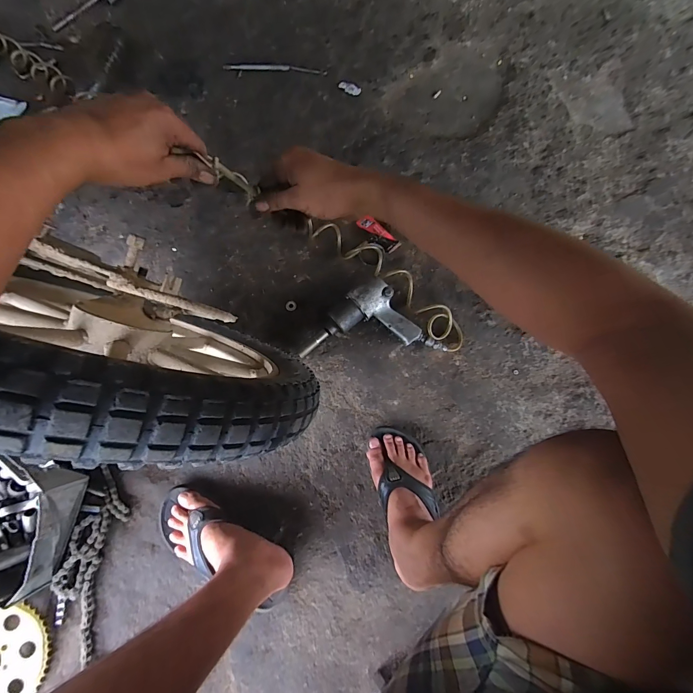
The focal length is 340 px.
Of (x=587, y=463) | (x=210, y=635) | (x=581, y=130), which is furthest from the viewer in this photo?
(x=581, y=130)

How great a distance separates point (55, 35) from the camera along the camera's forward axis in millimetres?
1149

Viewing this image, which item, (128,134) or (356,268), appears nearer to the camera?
(128,134)

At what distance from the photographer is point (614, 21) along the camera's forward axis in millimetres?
1213

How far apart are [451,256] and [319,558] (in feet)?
2.007

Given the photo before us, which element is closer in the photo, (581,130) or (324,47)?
(581,130)

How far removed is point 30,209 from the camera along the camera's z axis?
0.727 ft

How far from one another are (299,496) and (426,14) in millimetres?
1586

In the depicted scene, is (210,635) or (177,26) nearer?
(210,635)

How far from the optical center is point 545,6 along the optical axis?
1212mm

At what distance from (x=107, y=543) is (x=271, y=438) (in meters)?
0.576

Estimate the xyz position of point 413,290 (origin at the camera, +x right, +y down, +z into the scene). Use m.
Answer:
(0.156, -0.132, 0.804)

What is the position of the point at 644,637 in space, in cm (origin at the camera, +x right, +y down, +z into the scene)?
(16.1, 15.7, 18.8)

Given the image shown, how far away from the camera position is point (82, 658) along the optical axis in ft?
1.969

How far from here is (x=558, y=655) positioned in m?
0.220

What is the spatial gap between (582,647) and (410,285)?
674 millimetres

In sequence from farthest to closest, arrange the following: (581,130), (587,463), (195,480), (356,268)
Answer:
(581,130)
(356,268)
(195,480)
(587,463)

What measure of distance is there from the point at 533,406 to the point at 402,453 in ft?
1.020

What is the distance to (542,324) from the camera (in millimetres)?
303

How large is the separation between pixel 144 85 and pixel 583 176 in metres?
1.342

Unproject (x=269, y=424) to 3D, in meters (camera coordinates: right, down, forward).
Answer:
(-0.077, 0.077, 0.332)

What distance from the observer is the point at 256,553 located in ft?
1.857

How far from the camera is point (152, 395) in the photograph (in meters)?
0.247
